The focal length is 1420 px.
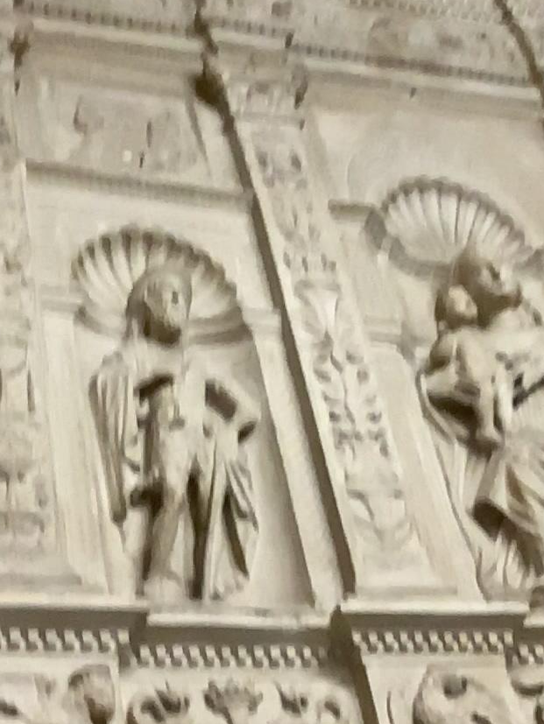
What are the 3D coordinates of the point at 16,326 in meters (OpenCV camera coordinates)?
(-0.39, -0.05, 2.16)

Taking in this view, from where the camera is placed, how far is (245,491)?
2.19 meters

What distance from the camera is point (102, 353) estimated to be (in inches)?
88.8

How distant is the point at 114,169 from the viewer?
2566 mm

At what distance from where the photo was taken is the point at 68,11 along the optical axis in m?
2.78

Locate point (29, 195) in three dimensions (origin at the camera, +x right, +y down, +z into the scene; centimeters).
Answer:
(-42, -29, 242)

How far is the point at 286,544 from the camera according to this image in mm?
2120

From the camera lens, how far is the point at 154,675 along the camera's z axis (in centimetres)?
184

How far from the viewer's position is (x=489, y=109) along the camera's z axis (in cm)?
306

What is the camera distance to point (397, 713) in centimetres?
191

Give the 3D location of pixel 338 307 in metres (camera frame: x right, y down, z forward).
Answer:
(0.11, -0.09, 2.43)

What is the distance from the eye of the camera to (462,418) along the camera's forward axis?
240cm
